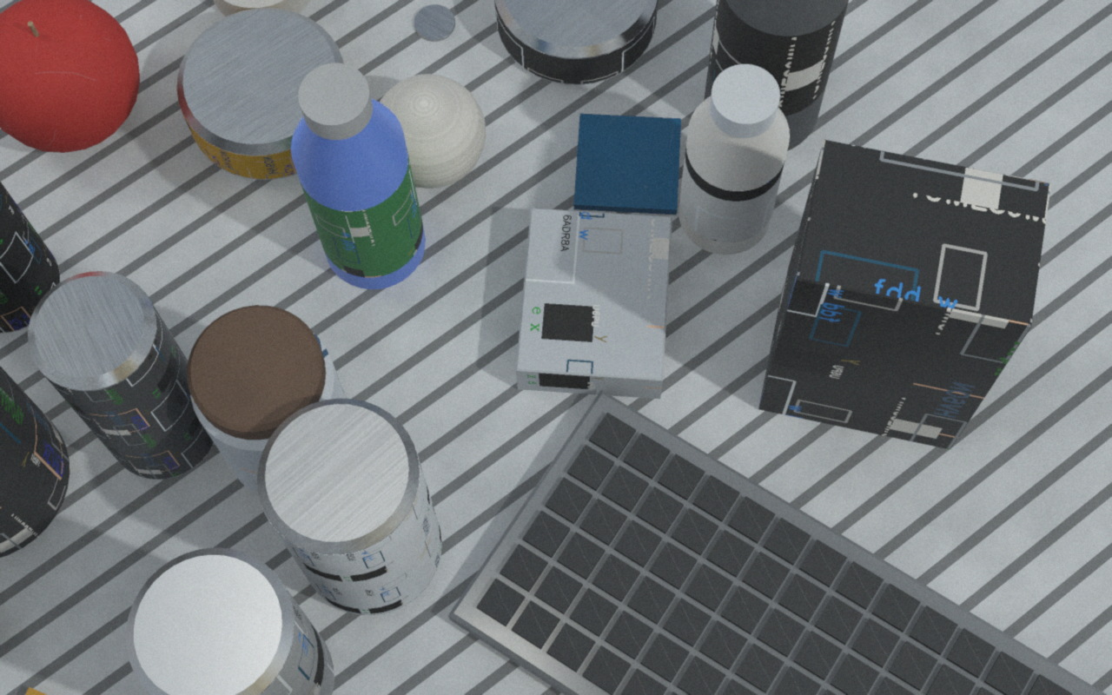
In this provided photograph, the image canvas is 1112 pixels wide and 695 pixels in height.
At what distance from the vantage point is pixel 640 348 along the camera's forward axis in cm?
79.8

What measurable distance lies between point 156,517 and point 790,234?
0.34 meters

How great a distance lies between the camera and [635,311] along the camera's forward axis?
2.641 ft

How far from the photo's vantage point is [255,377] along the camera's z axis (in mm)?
713

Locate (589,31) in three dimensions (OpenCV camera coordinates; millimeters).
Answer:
(17, -160, 853)

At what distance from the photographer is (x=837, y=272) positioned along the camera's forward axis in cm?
66.8

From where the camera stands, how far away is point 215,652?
2.146 ft

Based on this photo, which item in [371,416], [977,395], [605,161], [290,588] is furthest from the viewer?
[605,161]

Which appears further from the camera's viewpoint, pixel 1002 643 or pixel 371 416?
pixel 1002 643

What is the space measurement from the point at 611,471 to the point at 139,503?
0.23m

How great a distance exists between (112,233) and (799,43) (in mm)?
356

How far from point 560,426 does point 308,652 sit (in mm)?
180

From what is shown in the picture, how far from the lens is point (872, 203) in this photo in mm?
679

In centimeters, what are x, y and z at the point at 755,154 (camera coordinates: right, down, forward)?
(9.0, -8.7, 75.8)

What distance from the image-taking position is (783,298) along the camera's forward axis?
789 mm

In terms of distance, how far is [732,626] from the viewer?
0.76 metres

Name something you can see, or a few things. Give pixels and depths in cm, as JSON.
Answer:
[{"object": "jar", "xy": [255, 380], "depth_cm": 71.2}]

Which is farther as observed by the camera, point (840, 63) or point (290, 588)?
point (840, 63)
